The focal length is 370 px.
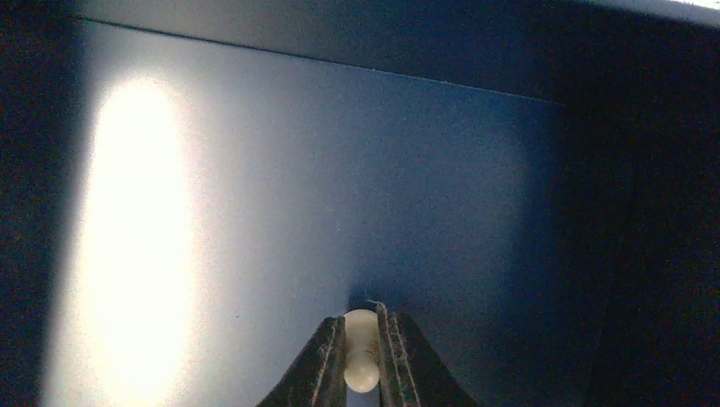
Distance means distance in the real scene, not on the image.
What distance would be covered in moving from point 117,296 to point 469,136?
0.106 meters

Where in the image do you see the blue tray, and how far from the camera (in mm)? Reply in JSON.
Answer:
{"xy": [298, 187], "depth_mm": 98}

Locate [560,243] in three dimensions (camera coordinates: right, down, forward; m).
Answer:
(0.056, 0.010, 0.102)

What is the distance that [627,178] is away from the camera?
101 millimetres

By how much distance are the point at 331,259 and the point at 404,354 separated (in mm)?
37

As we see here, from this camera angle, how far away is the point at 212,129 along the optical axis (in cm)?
9.6

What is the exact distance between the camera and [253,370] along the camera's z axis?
103 mm

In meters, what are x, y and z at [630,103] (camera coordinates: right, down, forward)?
(0.062, -0.024, 0.083)

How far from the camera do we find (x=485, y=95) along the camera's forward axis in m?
0.097

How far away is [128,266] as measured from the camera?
0.325 ft

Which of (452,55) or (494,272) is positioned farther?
(494,272)

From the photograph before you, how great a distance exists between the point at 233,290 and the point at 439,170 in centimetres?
6.6

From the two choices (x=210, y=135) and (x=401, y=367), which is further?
(x=210, y=135)

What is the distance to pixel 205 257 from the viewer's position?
9.9 centimetres

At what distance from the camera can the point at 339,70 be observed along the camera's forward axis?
9.6 centimetres

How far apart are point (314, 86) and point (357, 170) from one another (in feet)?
0.082

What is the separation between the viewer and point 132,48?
0.094 metres

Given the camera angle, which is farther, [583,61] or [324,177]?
[324,177]
